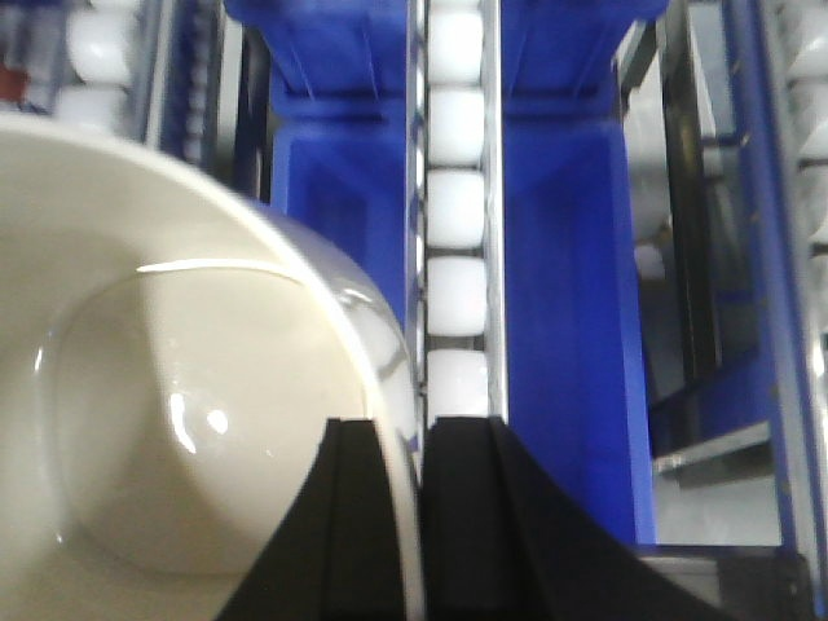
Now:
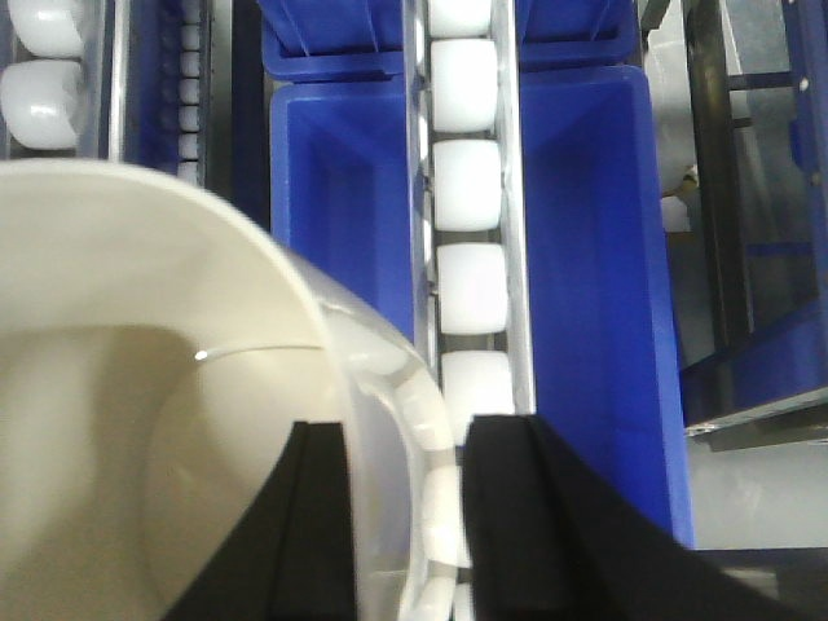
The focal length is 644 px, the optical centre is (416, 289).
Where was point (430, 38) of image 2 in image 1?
[428, 83]
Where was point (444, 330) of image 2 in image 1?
[430, 331]
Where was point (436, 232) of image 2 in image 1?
[427, 248]
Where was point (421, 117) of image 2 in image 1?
[418, 150]
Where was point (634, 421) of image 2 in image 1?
[605, 451]
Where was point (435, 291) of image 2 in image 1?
[424, 297]
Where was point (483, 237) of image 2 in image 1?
[467, 253]
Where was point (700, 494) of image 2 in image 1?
[670, 533]
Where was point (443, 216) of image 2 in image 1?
[433, 235]
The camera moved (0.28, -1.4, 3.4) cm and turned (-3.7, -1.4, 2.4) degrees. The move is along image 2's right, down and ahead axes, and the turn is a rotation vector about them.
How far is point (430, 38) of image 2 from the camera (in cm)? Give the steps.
Same point in image 1: (428, 83)
Lens distortion: small
With the camera's turn undone = (428, 83) rotated by (3.7, 1.4, -2.4) degrees = (434, 35)
Disparity in x = 434 - 430 = 4 px, too small to triangulate
Estimated depth: about 22.7 cm
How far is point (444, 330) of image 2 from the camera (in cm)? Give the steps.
Same point in image 1: (430, 331)
Lens distortion: small
With the camera's turn undone = (430, 331) rotated by (3.7, 1.4, -2.4) degrees = (447, 288)
Disparity in y = 288 - 330 = -42 px
Pixels from centre = 288 - 289 = -1 px
Depth = (focal length * move down - pixels from centre * move ahead) / disparity = (644 * (-1.4) - (-1) * 3.4) / (-42) = (-901.6 - (-3.4)) / (-42) = -898.2 / (-42) = 21.4 cm
